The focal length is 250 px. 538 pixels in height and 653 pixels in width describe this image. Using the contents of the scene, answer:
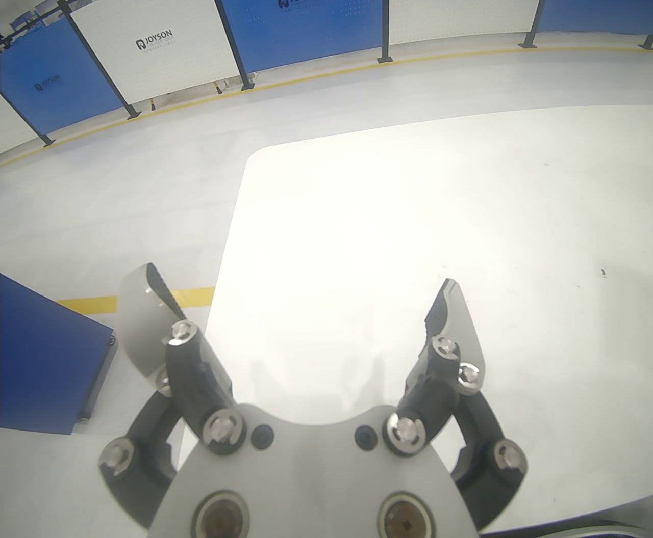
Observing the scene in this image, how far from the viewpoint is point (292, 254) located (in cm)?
35.1

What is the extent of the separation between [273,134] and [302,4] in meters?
1.33

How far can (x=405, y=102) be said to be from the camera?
6.309 ft

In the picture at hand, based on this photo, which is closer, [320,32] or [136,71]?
[320,32]

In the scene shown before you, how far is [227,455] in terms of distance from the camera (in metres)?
0.06

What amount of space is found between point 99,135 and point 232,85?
1.78 metres

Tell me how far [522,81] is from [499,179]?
245.8 cm

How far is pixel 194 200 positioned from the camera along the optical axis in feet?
5.38

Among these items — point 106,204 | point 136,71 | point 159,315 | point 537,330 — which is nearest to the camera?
point 159,315

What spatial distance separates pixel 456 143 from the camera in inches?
17.33

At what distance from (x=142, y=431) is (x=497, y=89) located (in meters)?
2.72

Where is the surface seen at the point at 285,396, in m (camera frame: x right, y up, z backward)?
(-0.032, -0.131, -0.248)

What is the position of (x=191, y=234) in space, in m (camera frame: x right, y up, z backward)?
(-0.745, 0.205, -1.436)

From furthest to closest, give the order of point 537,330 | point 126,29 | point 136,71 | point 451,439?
point 136,71 → point 126,29 → point 537,330 → point 451,439

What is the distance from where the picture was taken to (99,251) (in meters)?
1.51

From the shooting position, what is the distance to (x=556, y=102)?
1.60 metres

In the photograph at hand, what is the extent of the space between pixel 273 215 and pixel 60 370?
982mm

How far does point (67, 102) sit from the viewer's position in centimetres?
287.2

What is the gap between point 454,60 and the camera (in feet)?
7.26

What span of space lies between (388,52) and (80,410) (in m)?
3.51

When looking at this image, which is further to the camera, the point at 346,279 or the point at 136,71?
the point at 136,71

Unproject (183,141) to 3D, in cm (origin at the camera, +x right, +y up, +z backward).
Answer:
(-127.3, 121.6, -226.6)

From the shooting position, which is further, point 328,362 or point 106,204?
point 106,204
